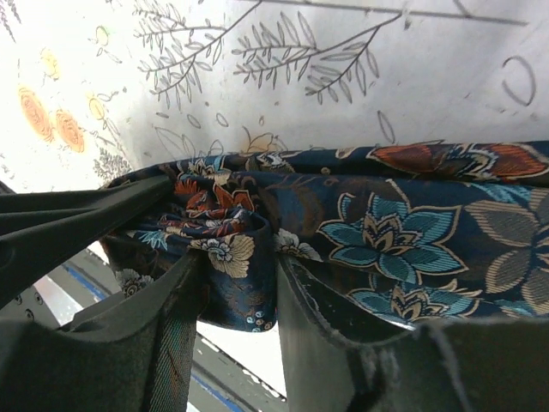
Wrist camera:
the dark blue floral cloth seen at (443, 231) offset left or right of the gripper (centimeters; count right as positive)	5.0
